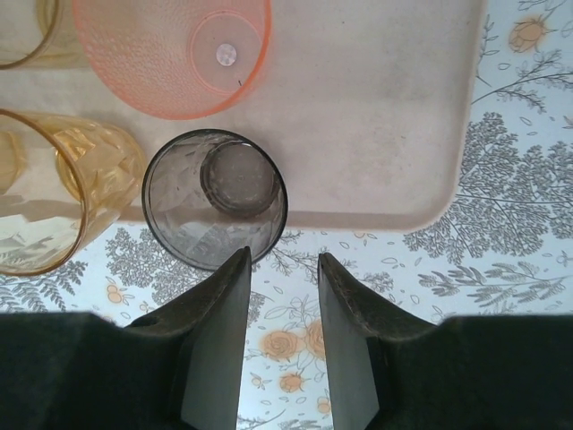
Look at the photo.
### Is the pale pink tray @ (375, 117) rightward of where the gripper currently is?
yes

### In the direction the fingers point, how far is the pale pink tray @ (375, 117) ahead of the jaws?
approx. 4.6 in

